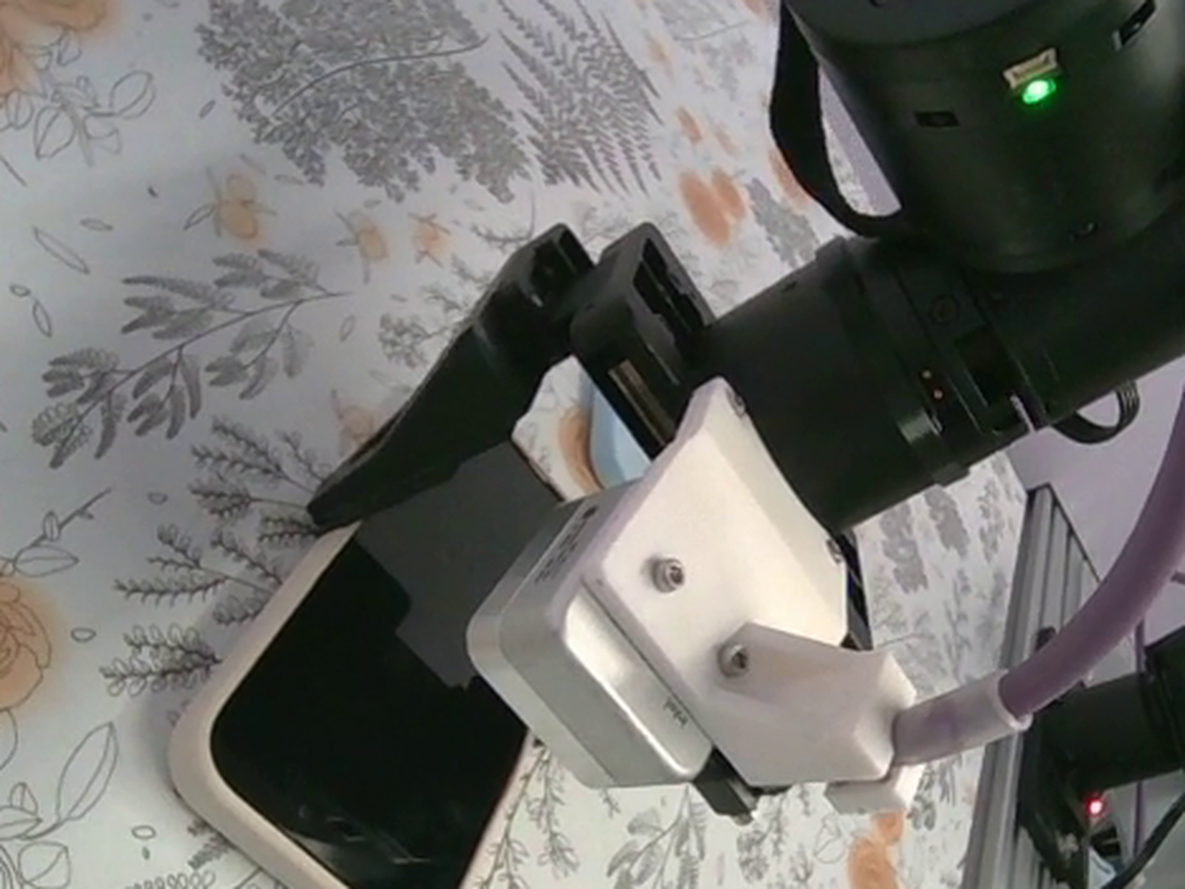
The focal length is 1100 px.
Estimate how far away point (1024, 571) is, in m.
0.790
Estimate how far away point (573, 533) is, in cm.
18.9
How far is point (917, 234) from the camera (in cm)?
19.8
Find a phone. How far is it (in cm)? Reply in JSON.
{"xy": [353, 745], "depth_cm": 24.3}
